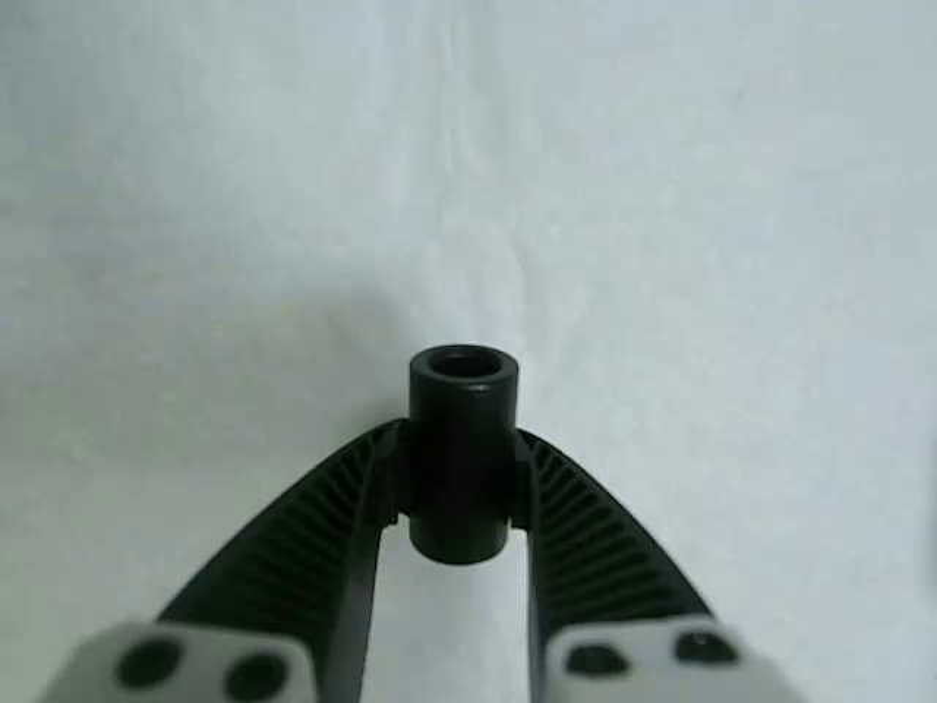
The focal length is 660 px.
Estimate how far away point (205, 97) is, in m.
0.141
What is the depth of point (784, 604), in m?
0.161
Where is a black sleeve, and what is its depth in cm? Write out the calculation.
Position in the image: (464, 423)
Edges: (465, 344), (465, 564)
Size in the image = 564 - 344 = 220 px
Real size: about 4.4 cm
Depth = focal length * real size / size in the image = 660 * 4.4 / 220 = 13.2 cm
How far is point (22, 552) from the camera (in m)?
0.153
